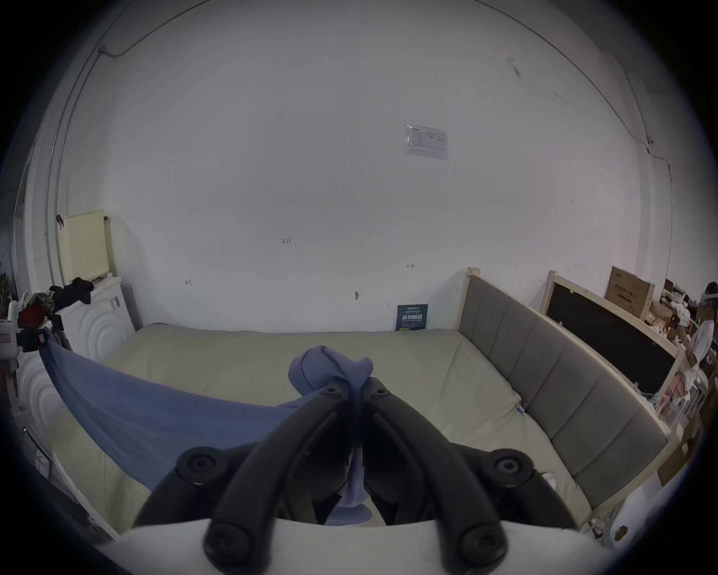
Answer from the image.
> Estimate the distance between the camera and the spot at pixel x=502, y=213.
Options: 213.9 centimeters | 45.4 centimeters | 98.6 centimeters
98.6 centimeters
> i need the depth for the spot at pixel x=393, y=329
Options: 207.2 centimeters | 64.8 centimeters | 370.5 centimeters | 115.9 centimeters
115.9 centimeters
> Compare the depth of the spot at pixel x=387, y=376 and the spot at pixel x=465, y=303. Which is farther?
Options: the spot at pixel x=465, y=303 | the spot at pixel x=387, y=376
the spot at pixel x=465, y=303
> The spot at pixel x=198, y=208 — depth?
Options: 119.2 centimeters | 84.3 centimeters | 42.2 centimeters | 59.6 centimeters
84.3 centimeters
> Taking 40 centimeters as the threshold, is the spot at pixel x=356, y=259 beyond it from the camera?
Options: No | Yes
Yes
